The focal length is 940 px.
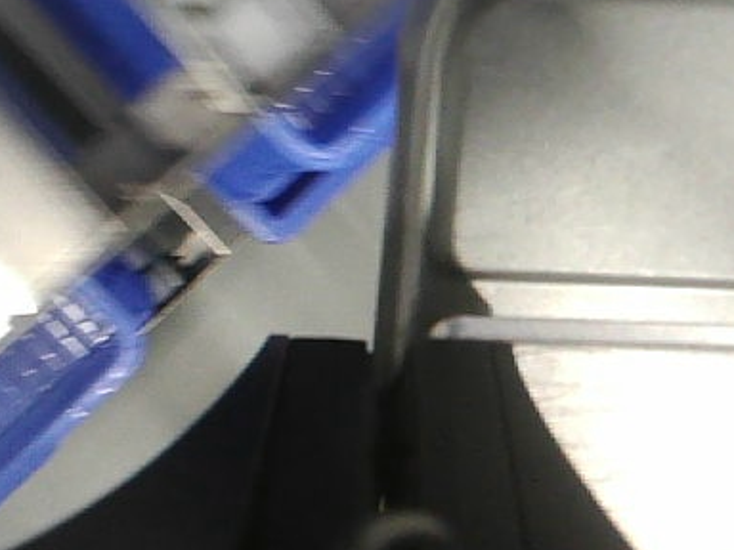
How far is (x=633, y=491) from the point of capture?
0.151 m

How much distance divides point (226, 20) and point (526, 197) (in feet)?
0.600

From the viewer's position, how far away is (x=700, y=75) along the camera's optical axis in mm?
130

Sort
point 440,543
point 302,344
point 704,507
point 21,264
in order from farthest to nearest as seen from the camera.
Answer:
point 21,264
point 704,507
point 302,344
point 440,543

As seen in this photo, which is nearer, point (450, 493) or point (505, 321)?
point (450, 493)

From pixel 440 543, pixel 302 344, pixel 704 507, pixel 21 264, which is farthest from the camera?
pixel 21 264

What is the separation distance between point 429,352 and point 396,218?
0.079 ft

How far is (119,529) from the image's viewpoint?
72 mm

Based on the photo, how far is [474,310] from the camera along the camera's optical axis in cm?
13.1

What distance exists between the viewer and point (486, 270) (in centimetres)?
13.4

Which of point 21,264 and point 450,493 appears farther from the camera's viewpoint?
point 21,264

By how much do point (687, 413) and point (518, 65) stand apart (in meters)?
0.060

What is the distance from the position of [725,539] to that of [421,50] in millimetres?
96

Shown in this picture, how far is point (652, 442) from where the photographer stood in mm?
147

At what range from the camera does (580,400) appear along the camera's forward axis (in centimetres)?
14.3

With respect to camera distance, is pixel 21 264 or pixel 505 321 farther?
pixel 21 264

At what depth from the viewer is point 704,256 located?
138 millimetres

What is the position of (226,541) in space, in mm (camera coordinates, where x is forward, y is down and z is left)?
(71, 19, 10)

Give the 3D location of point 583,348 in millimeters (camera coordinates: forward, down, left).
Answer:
(140, 11, -32)

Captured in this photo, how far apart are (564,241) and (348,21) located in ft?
0.589

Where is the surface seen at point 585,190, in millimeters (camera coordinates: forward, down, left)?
(134, -12, -31)

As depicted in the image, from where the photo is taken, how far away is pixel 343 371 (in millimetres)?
106

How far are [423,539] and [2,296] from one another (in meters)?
0.232
